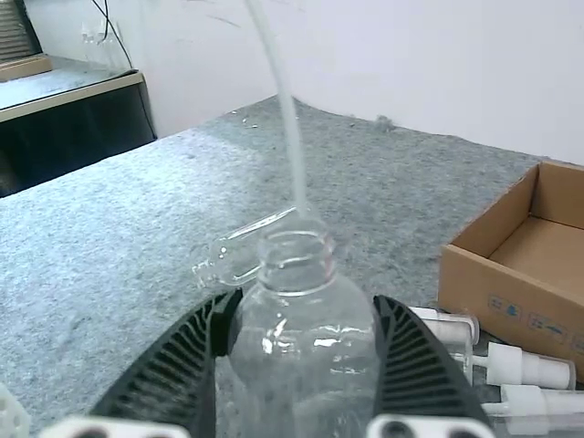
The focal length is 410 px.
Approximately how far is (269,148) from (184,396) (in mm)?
507

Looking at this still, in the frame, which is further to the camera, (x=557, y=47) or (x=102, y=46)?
(x=102, y=46)

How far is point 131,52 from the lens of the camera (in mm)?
1183

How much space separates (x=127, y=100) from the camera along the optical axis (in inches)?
52.36

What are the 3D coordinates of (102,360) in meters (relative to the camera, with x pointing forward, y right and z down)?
(0.283, -0.136, 0.097)

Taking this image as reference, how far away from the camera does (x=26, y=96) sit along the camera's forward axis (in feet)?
3.937

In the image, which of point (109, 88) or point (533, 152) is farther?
point (109, 88)

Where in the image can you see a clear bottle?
(297, 337)

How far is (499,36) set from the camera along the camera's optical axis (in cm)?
43.4

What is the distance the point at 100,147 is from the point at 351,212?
1.239 m

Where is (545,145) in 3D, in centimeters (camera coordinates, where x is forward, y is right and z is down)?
(44.6, 26.3, -8.0)

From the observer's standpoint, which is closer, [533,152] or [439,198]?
[439,198]

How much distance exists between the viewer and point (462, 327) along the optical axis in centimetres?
22.8

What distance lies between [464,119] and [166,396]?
502 mm

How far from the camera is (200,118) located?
3.416ft

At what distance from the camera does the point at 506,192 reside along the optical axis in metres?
0.306

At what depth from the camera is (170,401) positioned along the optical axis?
81 millimetres

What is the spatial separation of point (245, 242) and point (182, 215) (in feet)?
0.327
